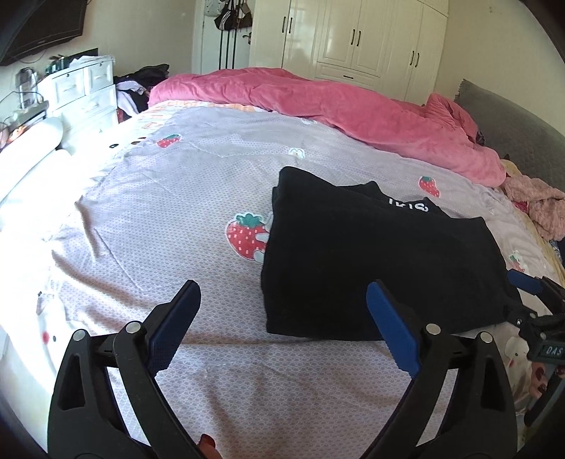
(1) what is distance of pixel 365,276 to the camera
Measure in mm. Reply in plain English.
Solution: 208 mm.
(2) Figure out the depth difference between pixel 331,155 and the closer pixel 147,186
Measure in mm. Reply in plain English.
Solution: Around 145 mm, I think.
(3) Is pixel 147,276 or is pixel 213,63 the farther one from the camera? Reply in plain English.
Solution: Pixel 213,63 is deeper.
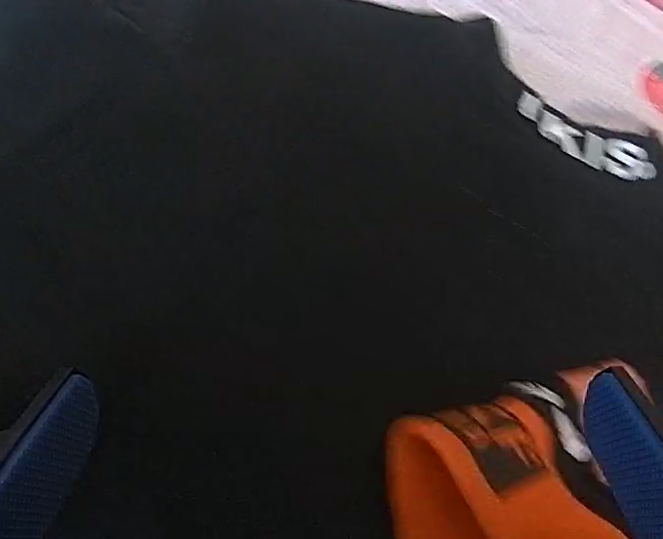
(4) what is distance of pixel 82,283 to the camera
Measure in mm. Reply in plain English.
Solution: 129 mm.
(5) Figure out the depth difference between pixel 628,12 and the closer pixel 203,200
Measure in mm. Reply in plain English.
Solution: Around 245 mm, I think.
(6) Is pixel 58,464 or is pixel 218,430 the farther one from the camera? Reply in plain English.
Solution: Pixel 218,430 is deeper.
